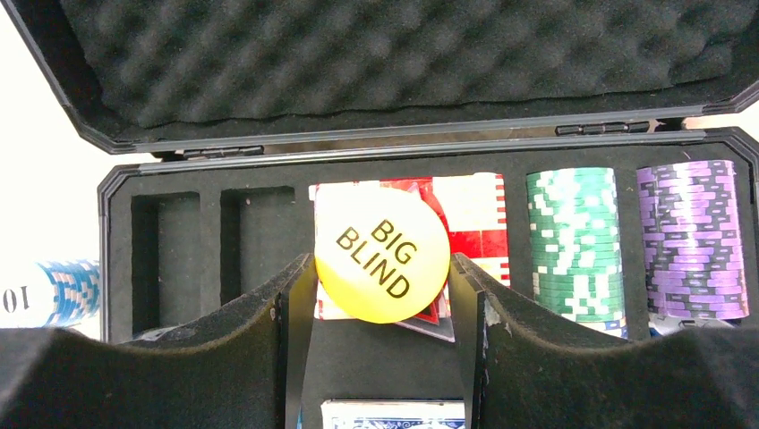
For a two-finger grasp, how wide is the yellow disc near (383, 246) (inches)? Digits only.
=> 1.9
I want to know how far the yellow disc near (383, 246) is from the camera. Use inches. Digits only.
=> 5.7
